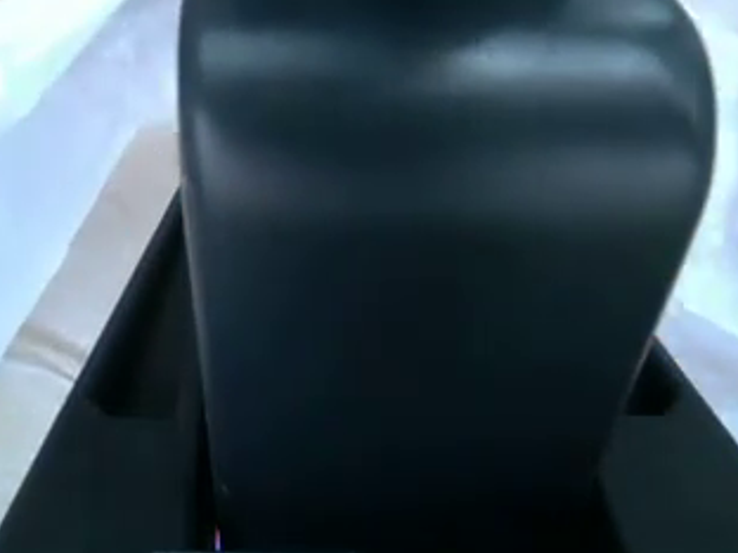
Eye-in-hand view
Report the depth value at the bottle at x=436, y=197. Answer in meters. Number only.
0.050
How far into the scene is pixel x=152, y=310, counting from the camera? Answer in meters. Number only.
0.092
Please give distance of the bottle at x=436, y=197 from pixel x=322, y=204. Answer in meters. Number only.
0.007
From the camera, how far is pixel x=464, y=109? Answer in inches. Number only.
2.0
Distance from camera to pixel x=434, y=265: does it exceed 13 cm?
no
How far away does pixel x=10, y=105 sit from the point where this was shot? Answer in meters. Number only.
0.119
